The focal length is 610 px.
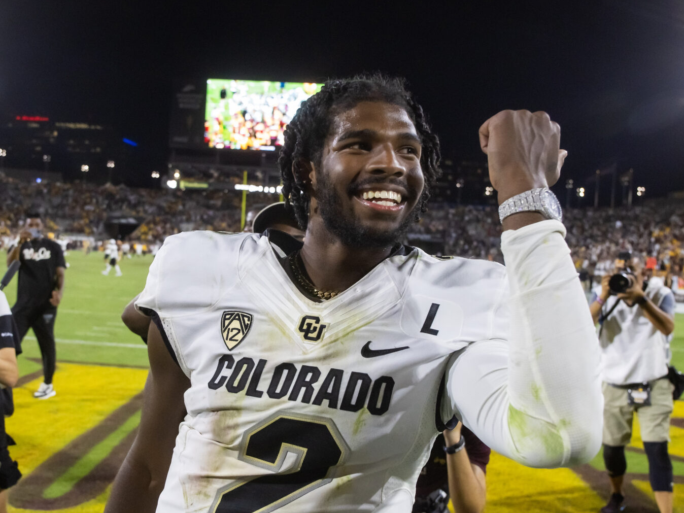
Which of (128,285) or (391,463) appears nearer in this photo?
(391,463)

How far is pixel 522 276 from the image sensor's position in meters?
1.06

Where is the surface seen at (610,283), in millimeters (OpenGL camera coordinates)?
(2027, -211, -4822)

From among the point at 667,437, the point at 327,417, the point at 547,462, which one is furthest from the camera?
the point at 667,437

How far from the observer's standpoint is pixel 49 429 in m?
5.49

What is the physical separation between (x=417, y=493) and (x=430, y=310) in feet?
4.99

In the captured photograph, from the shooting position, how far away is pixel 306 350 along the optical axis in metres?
1.36

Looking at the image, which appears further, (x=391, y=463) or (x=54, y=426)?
(x=54, y=426)

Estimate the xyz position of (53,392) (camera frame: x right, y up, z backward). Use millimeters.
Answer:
(-3205, -1514, -6564)

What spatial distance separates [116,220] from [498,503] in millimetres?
48909

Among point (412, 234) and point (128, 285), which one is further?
point (412, 234)

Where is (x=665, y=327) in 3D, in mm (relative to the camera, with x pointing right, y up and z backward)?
(2426, -539, -4810)

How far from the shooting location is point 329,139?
1.66 m

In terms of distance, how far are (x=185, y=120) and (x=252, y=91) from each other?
22.2 ft

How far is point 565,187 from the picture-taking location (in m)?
80.5

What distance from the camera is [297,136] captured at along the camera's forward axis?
189 cm

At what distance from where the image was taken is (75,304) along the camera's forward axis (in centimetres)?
1409

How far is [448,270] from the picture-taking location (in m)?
1.46

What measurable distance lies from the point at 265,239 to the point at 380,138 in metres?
0.41

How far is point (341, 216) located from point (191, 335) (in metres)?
0.47

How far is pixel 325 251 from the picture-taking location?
1590mm

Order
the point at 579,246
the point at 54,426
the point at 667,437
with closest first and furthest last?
the point at 667,437 → the point at 54,426 → the point at 579,246

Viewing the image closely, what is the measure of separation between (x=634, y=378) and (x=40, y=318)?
5810 mm
